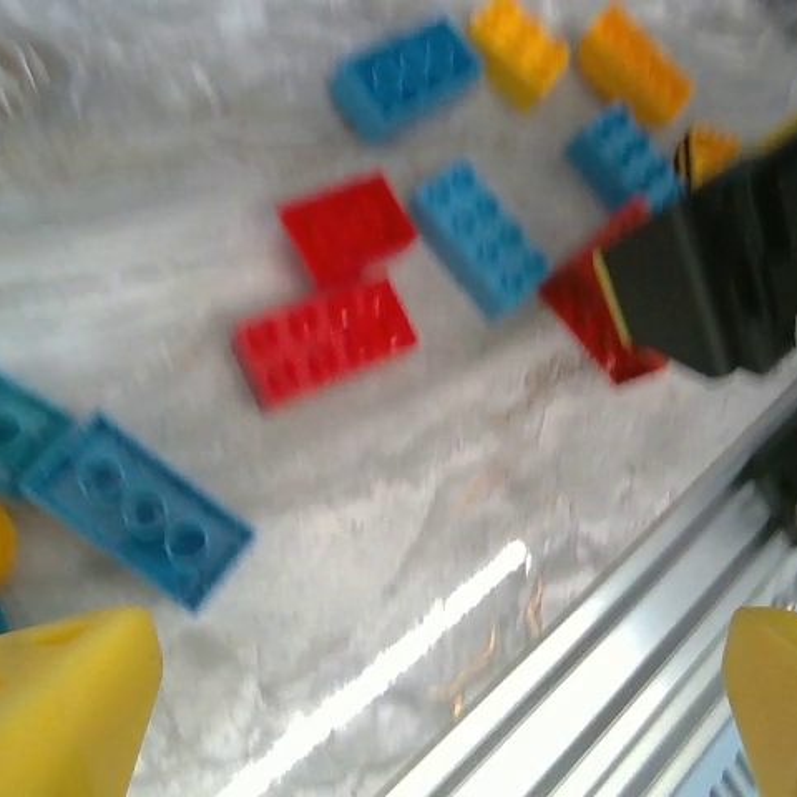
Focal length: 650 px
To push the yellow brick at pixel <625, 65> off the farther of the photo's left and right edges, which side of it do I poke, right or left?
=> right
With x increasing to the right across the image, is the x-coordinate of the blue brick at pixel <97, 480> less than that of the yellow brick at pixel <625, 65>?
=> yes
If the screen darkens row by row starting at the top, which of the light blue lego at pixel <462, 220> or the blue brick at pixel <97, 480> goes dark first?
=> the light blue lego
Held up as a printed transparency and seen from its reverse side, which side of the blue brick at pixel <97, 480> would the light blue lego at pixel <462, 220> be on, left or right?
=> left
